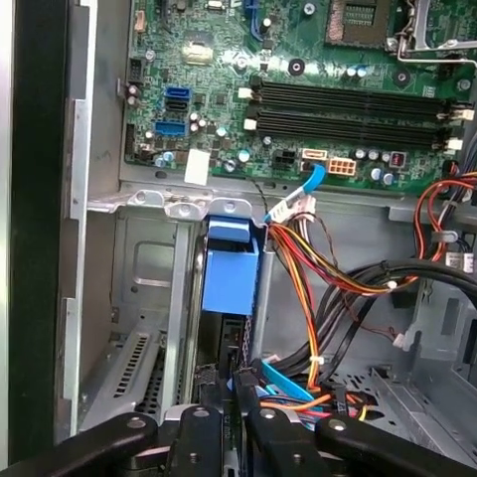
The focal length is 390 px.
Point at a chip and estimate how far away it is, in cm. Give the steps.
Position in the image: (357, 22)
Edges: (327, 19), (389, 25)
Size in the image = √((389 - 327)² + (25 - 19)²) = 62 px
True size ≈ 4.4 cm
Depth = focal length × true size / size in the image = 390 × 4.4 / 62 = 27.7 cm
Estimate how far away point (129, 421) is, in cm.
10.8
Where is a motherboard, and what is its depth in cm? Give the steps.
Position in the image: (264, 89)
Edges: (127, 84), (468, 99)
Size in the image = √((468 - 127)² + (99 - 84)²) = 341 px
True size ≈ 25.0 cm
Depth = focal length × true size / size in the image = 390 × 25.0 / 341 = 28.6 cm
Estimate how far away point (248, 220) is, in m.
0.16
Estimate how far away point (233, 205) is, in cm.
16.2
